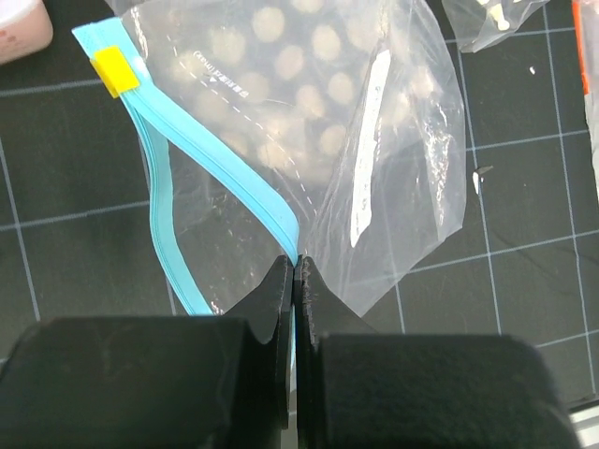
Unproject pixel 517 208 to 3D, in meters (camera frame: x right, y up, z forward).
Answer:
(0.224, 0.017, 0.377)

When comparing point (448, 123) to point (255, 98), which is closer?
point (255, 98)

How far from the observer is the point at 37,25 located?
0.856 ft

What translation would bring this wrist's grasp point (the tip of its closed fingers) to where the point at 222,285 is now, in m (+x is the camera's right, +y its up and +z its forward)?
(-0.070, -0.039, 0.189)

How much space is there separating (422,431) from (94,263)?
339 millimetres

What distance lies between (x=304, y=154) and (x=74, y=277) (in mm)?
223

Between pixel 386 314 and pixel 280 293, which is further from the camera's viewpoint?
pixel 386 314

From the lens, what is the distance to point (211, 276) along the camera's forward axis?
335mm

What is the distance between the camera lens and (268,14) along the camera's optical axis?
0.317 metres

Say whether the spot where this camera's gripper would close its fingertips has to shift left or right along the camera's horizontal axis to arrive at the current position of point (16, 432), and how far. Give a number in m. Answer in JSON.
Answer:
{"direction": "left", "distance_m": 0.020}

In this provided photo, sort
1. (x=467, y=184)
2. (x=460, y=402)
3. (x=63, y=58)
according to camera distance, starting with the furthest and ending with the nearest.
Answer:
(x=467, y=184) → (x=63, y=58) → (x=460, y=402)

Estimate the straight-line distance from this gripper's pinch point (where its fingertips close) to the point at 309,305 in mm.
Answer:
53

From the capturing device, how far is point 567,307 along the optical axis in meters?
0.391

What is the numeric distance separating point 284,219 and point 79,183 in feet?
0.850

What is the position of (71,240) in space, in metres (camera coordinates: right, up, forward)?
(-0.194, -0.014, 0.308)

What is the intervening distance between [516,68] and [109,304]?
1.487 feet

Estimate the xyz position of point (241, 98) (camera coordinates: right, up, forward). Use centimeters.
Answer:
(-5.2, 10.8, 31.5)

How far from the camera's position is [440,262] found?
364 mm

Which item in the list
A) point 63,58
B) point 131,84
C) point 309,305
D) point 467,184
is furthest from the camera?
point 467,184

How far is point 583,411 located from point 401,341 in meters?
0.495

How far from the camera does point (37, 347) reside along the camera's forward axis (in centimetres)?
3.3

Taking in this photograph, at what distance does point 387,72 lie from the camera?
1.067ft

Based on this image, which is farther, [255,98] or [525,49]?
[525,49]

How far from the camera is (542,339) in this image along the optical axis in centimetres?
38.6

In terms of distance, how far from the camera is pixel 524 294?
15.01 inches

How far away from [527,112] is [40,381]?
450mm

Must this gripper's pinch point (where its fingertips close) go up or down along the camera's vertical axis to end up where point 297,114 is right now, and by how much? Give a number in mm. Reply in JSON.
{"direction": "up", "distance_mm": 114}
